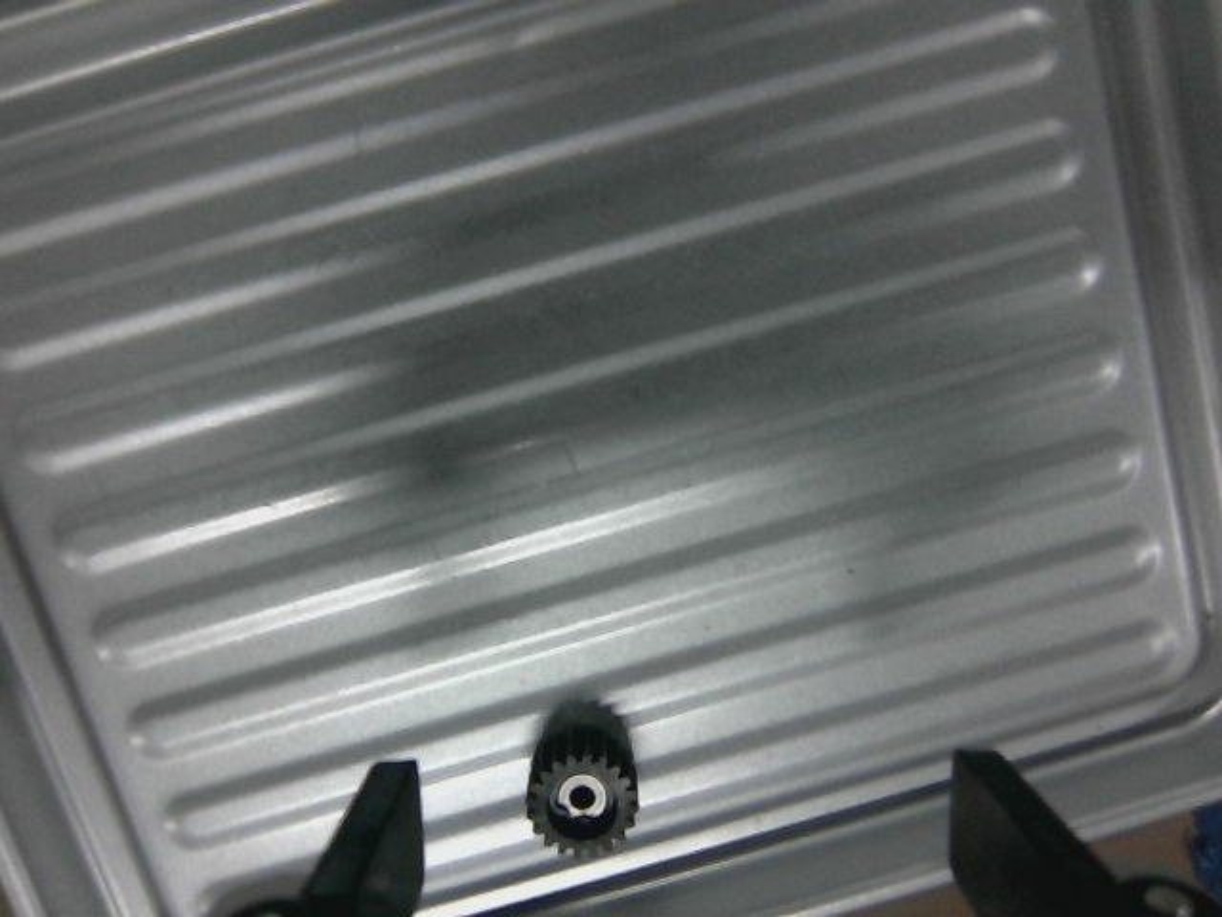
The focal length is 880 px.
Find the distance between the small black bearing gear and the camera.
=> 168 millimeters
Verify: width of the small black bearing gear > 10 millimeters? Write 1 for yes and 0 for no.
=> 1
